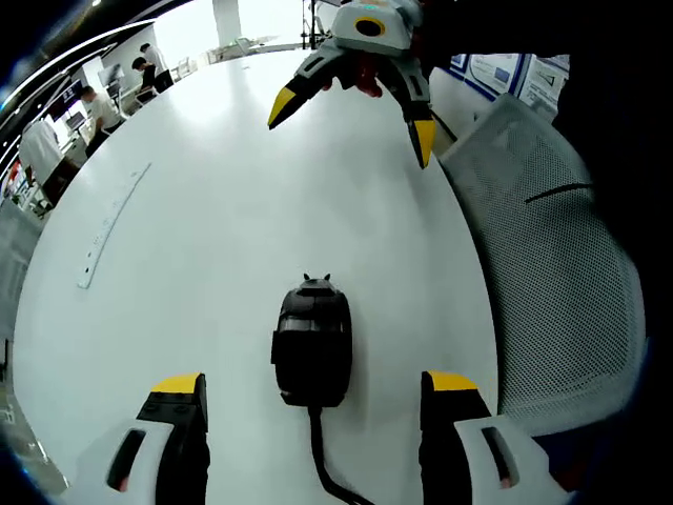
Estimate how far the point at x=185, y=249 lies from the black strap at x=317, y=458 in the physical scene.
a: 18.0cm
b: 26.7cm
b
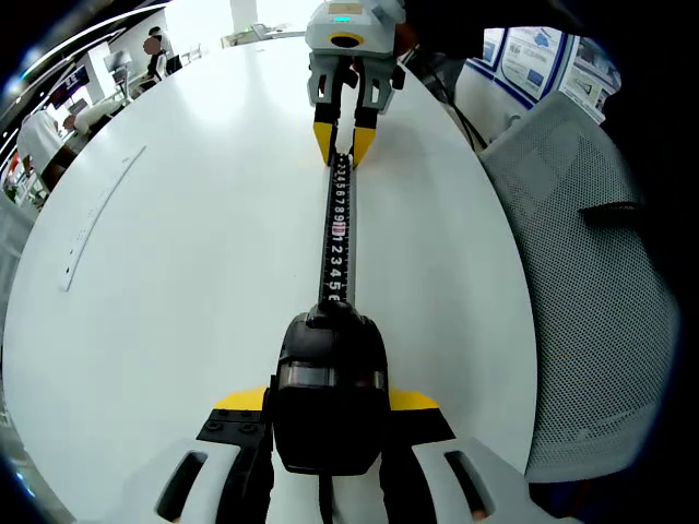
Estimate how far the point at x=315, y=260 lies from the point at x=234, y=251 in the physical scene.
a: 1.6cm
b: 7.2cm
c: 3.4cm
b
